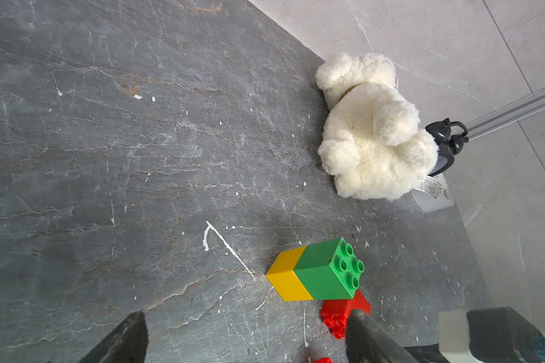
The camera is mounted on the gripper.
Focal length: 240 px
Query: Checking: how far is the yellow brick at (281, 276) from the green brick at (329, 268) in cm?
Result: approximately 5.4 cm
Query: Which has the lower depth value, the green brick at (329, 268) or the yellow brick at (281, 276)?
Result: the green brick
Query: How wide is the green brick at (329, 268), so I know how far to open the claw in cm?
Result: approximately 4.8 cm
Query: Where along the depth axis is the white plush toy, counting from the camera in cm?
Result: approximately 32.7 cm
Query: how long the white plush toy is in cm?
Result: approximately 22.3 cm
